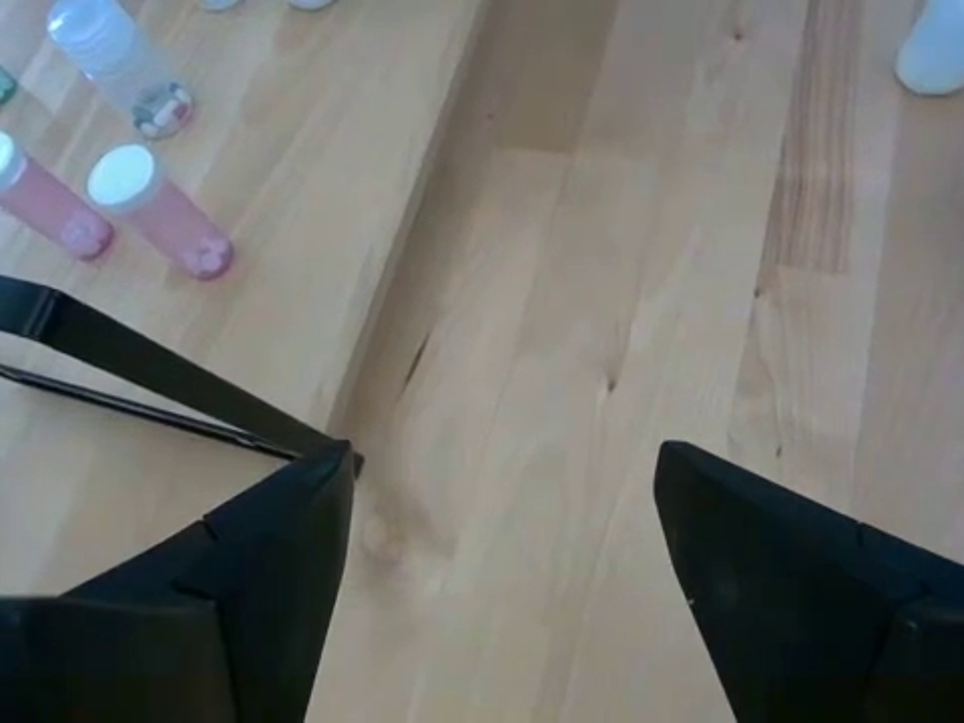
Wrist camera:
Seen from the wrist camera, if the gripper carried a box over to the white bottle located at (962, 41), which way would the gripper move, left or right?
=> Right.
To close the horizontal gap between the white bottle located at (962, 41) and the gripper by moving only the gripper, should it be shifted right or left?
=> Right.
